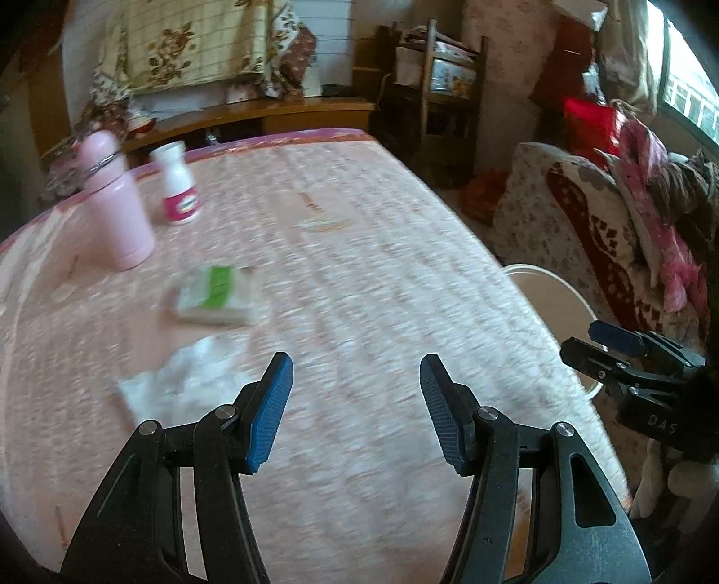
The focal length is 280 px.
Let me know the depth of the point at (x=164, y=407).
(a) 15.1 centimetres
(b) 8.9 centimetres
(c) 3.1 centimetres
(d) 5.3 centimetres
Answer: a
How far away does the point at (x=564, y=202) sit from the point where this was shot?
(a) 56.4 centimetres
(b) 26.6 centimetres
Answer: a
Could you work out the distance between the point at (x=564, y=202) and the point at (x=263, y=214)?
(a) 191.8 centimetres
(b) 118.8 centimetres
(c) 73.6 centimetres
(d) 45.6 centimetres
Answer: c
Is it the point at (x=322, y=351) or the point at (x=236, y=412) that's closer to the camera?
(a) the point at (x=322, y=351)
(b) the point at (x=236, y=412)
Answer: b
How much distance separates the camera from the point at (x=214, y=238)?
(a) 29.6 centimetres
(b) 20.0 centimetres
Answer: a
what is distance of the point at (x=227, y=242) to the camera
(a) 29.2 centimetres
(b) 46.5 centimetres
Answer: a
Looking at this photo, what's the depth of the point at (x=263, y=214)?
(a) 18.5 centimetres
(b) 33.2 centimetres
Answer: b
